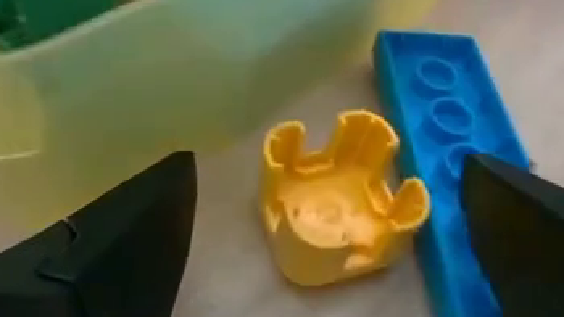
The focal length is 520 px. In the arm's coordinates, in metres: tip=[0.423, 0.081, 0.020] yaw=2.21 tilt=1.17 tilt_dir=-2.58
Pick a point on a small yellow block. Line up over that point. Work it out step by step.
Small yellow block: pixel (335, 195)
Going straight down, the gripper lands at: (319, 219)
Error right in the image ≈ 0.004 m
Error up in the image ≈ 0.007 m
Image right, in the arm's axes = (cos(yaw), sin(yaw)) = (cos(2.21), sin(2.21)) = (-0.597, 0.803)
Image up, in the arm's axes = (-sin(yaw), cos(yaw)) = (-0.803, -0.597)
Move = error right × image right + error up × image up = 0.004 × (-0.597, 0.803) + 0.007 × (-0.803, -0.597) = (-0.008, -0.001) m
New position = tip + move = (0.423, 0.081) + (-0.008, -0.001) = (0.415, 0.080) m
Length of the move = √((-0.008)² + (-0.001)²) = 0.008 m
Already lined up (within 0.02 m)? 0.008 < 0.02, so yes
